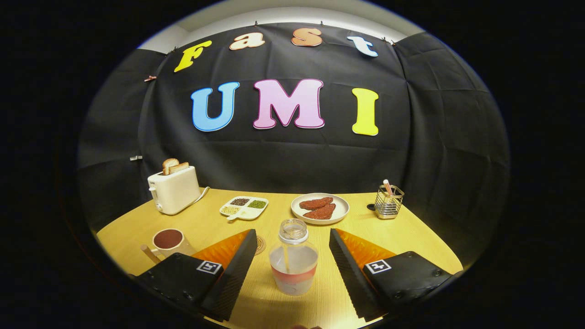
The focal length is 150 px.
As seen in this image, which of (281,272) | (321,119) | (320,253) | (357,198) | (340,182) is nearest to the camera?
(281,272)

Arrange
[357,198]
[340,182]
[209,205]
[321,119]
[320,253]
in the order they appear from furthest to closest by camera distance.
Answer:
[340,182]
[321,119]
[357,198]
[209,205]
[320,253]

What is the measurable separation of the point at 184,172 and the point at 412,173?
1.152 metres

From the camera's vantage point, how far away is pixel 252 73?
0.608 metres

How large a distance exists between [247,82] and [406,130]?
956 mm

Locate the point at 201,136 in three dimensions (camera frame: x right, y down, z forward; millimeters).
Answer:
(-519, -211, 680)

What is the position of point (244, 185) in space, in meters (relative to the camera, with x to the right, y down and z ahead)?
(-0.272, 0.088, 0.745)

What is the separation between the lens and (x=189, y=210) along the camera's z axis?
0.447 m

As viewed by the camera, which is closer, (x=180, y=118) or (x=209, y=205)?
(x=209, y=205)

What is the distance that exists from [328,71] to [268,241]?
0.888 m

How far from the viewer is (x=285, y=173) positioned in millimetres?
733

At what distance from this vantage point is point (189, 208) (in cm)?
46.8

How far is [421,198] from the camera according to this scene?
628 millimetres

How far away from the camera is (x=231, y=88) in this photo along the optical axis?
0.624 m

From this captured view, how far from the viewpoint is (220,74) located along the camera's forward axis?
59.7 centimetres

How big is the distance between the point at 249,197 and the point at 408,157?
3.003 feet

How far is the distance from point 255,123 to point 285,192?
423mm

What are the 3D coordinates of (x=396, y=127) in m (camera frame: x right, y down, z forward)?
(0.574, -0.284, 0.685)

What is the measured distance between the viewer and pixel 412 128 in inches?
26.85

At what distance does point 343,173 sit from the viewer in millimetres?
737

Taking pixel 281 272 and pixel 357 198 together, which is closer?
pixel 281 272

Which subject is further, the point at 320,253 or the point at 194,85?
the point at 194,85

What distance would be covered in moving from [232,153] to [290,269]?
2.271 feet
